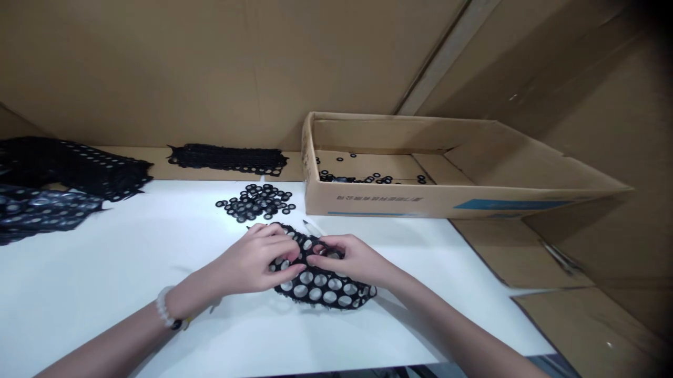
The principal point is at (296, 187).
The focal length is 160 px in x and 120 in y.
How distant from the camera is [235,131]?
0.503 metres

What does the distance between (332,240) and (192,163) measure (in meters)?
0.443

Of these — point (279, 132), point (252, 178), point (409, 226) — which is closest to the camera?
point (409, 226)

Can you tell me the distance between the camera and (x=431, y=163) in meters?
0.562

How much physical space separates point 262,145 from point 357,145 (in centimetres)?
29.1

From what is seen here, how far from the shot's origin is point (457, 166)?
48.8 centimetres

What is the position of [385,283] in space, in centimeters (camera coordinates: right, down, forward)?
(10.7, 15.3, 19.7)

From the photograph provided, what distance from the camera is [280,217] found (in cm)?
35.5

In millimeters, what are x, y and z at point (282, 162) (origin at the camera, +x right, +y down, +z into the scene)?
(-42, -98, 485)

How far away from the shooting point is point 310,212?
34.5 cm

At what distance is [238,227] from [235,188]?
0.425 feet

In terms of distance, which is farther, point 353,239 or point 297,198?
point 297,198

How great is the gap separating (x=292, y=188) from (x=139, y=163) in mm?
391

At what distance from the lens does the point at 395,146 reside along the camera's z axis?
49.8 centimetres

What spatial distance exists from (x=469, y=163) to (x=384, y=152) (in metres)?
0.223

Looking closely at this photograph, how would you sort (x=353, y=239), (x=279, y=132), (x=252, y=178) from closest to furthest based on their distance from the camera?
(x=353, y=239), (x=252, y=178), (x=279, y=132)

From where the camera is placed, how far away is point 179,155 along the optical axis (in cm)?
46.1

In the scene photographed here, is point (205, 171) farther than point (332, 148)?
No

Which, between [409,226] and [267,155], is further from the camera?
[267,155]

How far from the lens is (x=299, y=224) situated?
344mm

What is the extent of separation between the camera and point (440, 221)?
363 millimetres

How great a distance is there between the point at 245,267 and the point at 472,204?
0.395 metres

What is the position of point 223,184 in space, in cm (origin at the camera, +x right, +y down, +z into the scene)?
(-18.4, -1.0, 41.3)
